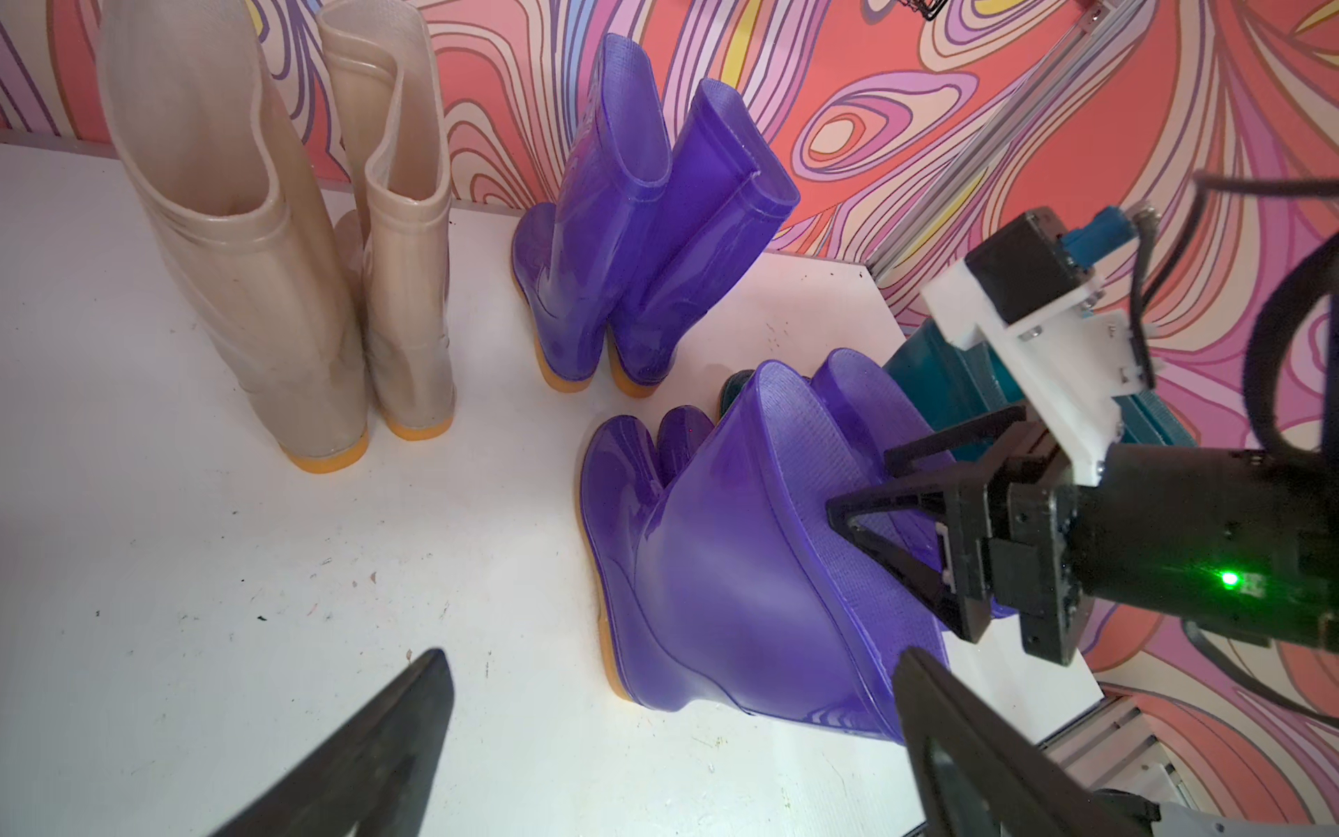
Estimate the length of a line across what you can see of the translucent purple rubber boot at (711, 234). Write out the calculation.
Physical span ≈ 27.0 cm
Edges: (648, 394), (755, 125)
Span in pixels = √((755 - 648)² + (394 - 125)²) = 289 px
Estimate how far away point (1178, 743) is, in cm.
58.0
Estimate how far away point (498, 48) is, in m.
0.493
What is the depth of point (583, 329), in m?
0.437
